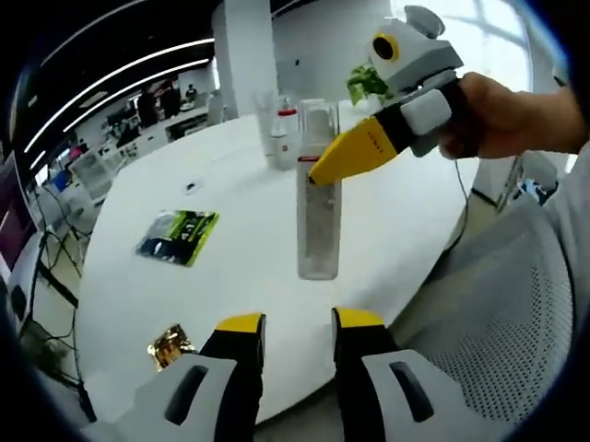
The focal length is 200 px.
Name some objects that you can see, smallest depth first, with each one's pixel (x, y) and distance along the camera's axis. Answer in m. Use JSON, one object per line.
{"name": "clear plastic bottle", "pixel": [318, 207], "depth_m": 0.115}
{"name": "gold foil wrapper", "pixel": [174, 343], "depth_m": 0.161}
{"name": "bottle with red cap", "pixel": [285, 134], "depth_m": 0.380}
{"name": "clear plastic bottle", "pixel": [282, 148], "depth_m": 0.392}
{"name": "green potted plant", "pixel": [365, 82], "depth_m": 0.768}

